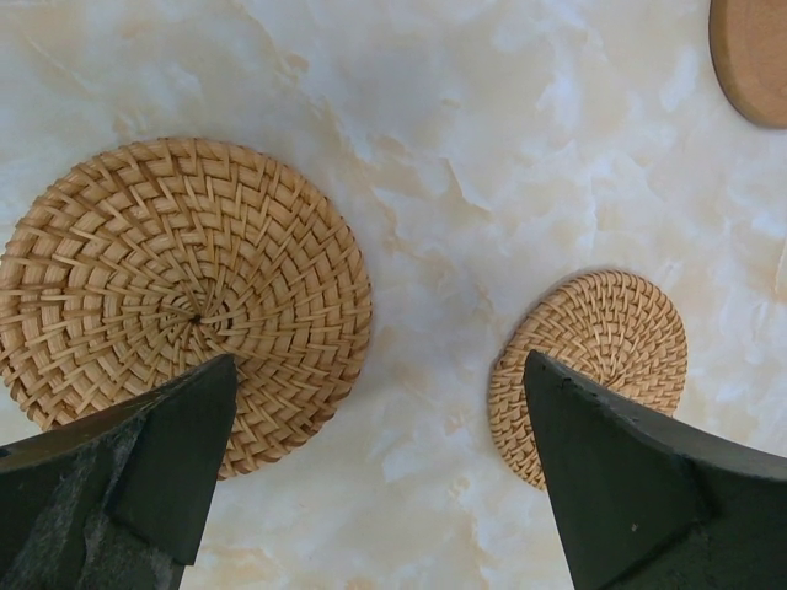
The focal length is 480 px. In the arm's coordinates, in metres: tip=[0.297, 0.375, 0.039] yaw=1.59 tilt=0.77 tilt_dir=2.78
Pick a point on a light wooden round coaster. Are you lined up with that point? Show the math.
Light wooden round coaster: at (747, 30)
Going straight down, the gripper lands at: (363, 349)
Error right in the image ≈ 0.156 m
Error up in the image ≈ 0.121 m
Image right, in the arm's axes = (cos(yaw), sin(yaw)) = (cos(1.59), sin(1.59)) = (-0.019, 1.000)
Image up, in the arm's axes = (-sin(yaw), cos(yaw)) = (-1.000, -0.019)
Move = error right · image right + error up · image up = 0.156 · (-0.019, 1.000) + 0.121 · (-1.000, -0.019) = (-0.124, 0.154) m
Target = tip + move = (0.297, 0.375) + (-0.124, 0.154) = (0.173, 0.529) m
Distance to move = √((-0.124)² + 0.154²) = 0.198 m
Lined up (within 0.02 m)? 0.198 ≥ 0.02, so no
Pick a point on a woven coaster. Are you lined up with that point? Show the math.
Woven coaster: at (176, 252)
Going straight down, the gripper lands at: (363, 349)
Error right in the image ≈ -0.057 m
Error up in the image ≈ 0.034 m
Image right, in the arm's axes = (cos(yaw), sin(yaw)) = (cos(1.59), sin(1.59)) = (-0.019, 1.000)
Image up, in the arm's axes = (-sin(yaw), cos(yaw)) = (-1.000, -0.019)
Move = error right · image right + error up · image up = -0.057 · (-0.019, 1.000) + 0.034 · (-1.000, -0.019) = (-0.033, -0.058) m
Target = tip + move = (0.297, 0.375) + (-0.033, -0.058) = (0.264, 0.317) m
Distance to move = √((-0.033)² + (-0.058)²) = 0.067 m
Lined up (within 0.02 m)? 0.067 ≥ 0.02, so no
